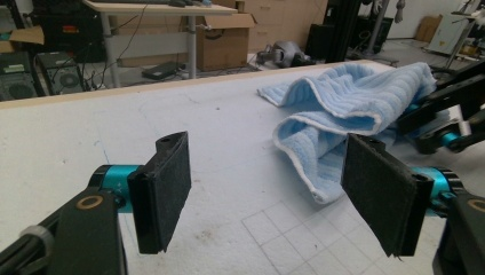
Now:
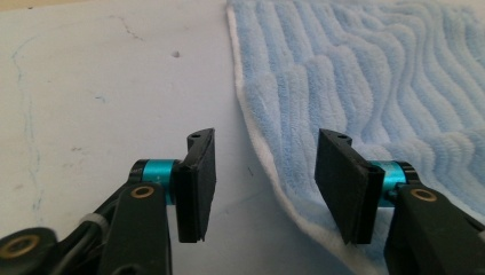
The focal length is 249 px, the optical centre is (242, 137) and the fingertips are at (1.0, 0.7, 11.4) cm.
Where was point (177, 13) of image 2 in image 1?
[214, 92]
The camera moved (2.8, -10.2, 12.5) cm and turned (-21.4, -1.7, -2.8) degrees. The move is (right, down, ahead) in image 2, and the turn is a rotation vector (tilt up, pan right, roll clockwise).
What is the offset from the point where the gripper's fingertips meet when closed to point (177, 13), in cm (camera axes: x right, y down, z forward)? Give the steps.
In image 1: (214, 92)
Lens distortion: small
Without the rotation = (214, 92) rotated by (21.4, 1.7, 2.8) degrees = (223, -18)
Shift in x = 223 - 177 = 46 px
Pixels from centre = 223 - 242 = -19 px
Depth = (focal length * move right - pixels from centre * move ahead) / shift = (249 * 2.8 - (-19) * 12.5) / 46 = (697.2 - (-237.5)) / 46 = 934.7 / 46 = 20.3 cm
Right of the camera = (x - centre x) * depth / focal length = (177 - 242) * 20.3 / 249 = -5.3 cm
Down from the camera = (y - centre y) * depth / focal length = (13 - 137) * 20.3 / 249 = -10.1 cm
Offset = (right, down, depth) - fingertips = (-5.3, -10.1, 20.3) - (1.0, 0.7, 11.4) = (-6.3, -10.8, 8.9) cm
Would the fingertips close on that exact spot? no
